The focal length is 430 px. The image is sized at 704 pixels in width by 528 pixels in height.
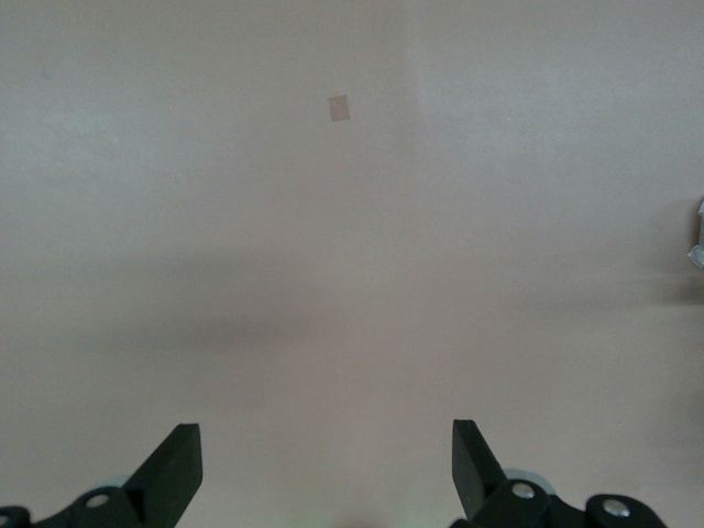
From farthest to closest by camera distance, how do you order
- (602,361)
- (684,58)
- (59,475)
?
1. (59,475)
2. (602,361)
3. (684,58)

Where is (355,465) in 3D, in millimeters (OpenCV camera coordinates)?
(1, 301, 649)

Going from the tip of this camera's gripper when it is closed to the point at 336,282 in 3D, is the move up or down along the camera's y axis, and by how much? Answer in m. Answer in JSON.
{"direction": "up", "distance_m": 0.044}

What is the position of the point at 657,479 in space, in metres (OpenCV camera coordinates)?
(0.465, 0.324, 0.651)

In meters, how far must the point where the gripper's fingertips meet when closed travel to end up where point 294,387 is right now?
0.478

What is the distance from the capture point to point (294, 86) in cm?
53.4

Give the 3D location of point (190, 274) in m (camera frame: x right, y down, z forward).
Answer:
(-0.227, 0.008, 0.587)

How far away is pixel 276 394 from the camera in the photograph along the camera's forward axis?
625mm

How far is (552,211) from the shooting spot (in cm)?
56.6

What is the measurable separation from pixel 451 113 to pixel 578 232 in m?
0.234

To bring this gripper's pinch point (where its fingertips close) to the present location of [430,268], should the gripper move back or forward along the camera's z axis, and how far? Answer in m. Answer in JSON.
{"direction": "forward", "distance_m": 0.419}

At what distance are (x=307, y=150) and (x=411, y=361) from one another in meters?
0.326

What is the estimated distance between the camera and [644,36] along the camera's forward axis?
1.706ft

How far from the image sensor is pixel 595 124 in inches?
21.34

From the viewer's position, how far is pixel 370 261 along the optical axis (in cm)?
58.2

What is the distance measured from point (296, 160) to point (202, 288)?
0.220m

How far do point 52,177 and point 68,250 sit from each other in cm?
9.8

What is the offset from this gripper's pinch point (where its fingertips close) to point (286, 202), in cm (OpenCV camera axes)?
(-8.1, -14.9, 40.1)

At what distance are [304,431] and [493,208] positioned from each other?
42.2 centimetres

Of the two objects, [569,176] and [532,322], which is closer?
[569,176]

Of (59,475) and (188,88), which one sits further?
(59,475)

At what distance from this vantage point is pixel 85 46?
0.526 metres

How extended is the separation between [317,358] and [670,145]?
21.59 inches

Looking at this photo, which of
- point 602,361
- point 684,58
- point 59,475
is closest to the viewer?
point 684,58

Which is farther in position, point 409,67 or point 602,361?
point 602,361

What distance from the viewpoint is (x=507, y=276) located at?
0.585 metres

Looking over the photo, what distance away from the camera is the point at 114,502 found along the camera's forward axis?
0.104m
